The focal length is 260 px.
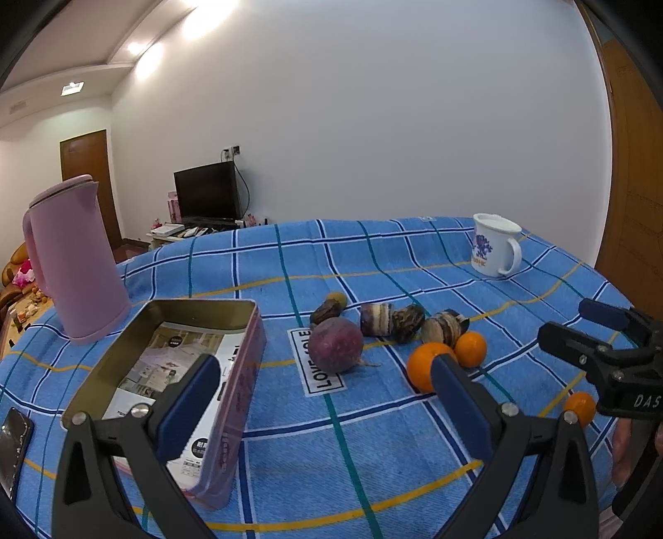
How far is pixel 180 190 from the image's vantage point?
1.848 m

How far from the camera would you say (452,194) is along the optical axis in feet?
3.815

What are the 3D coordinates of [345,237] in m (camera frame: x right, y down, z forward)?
(0.036, -0.082, 0.440)

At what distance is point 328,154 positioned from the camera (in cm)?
136.1

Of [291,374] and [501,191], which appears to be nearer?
[291,374]

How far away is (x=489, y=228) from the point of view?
1.162ft

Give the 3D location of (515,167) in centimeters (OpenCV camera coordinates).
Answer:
(97.9, -59.6, 92.2)

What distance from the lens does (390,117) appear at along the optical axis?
43.80 inches

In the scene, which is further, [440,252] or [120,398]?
[440,252]

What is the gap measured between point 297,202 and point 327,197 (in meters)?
0.220

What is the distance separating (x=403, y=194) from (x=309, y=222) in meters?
1.023

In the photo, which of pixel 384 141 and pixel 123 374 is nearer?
pixel 123 374

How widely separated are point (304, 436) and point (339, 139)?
1477mm

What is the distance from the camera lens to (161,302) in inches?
10.23

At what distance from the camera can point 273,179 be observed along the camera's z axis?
5.233 ft

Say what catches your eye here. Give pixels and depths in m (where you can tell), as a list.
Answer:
- pink kettle (72, 261)
- purple round fruit (335, 345): 0.208 m
- phone (15, 439)
- open pink tin box (174, 365): 0.226 m

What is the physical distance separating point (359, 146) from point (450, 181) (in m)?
0.532

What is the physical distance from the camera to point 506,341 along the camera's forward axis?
241 millimetres
